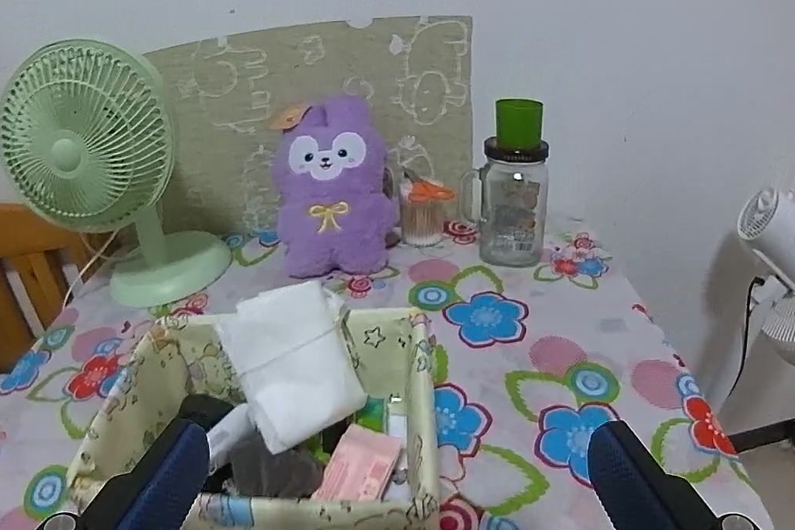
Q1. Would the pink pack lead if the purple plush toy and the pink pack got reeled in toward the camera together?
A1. yes

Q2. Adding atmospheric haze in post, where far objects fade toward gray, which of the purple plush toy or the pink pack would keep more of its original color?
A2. the pink pack

